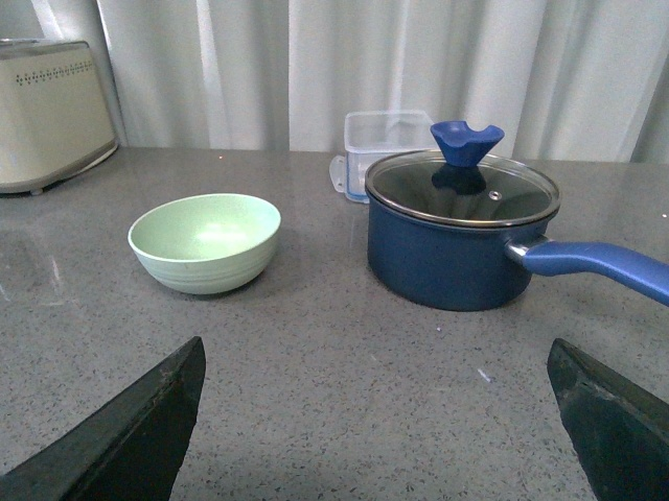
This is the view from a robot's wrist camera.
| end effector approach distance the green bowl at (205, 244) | 0.298 m |
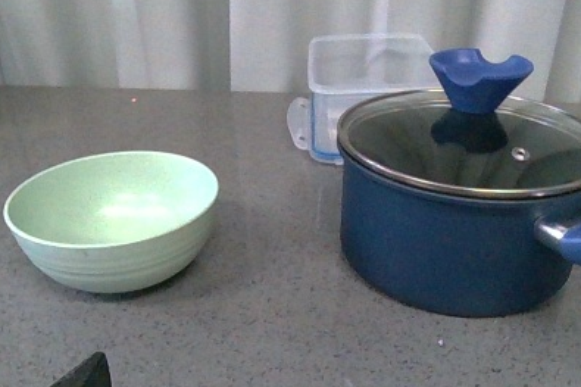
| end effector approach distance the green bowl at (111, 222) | 0.298 m |
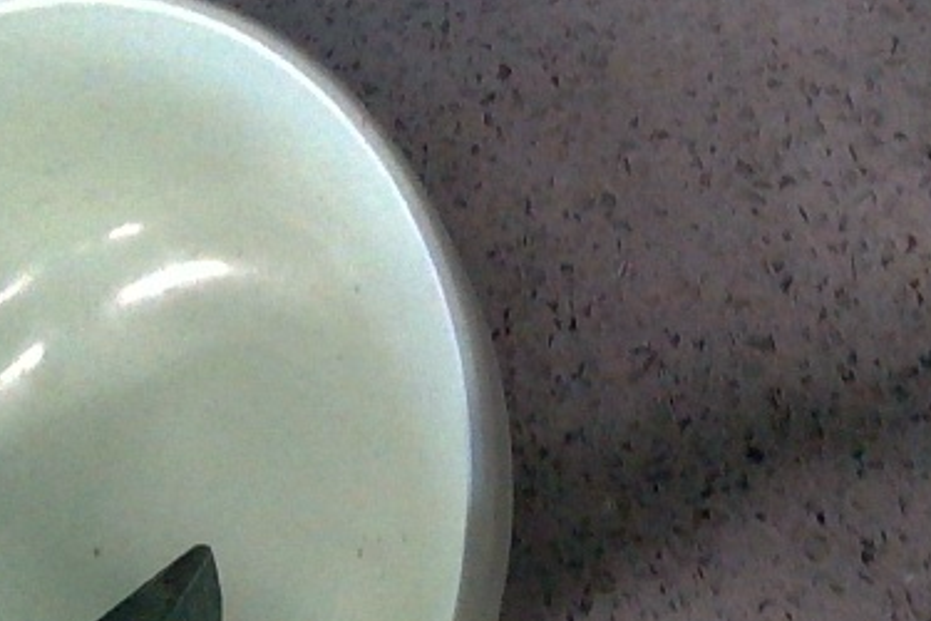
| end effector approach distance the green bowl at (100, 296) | 0.069 m |
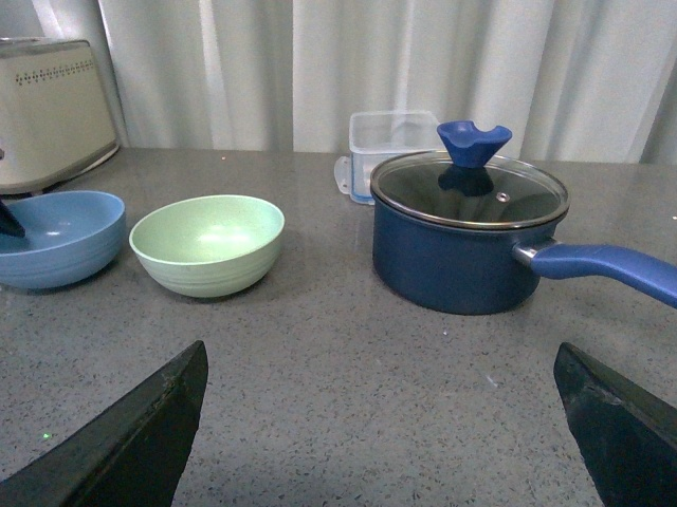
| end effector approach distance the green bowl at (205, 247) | 0.296 m |
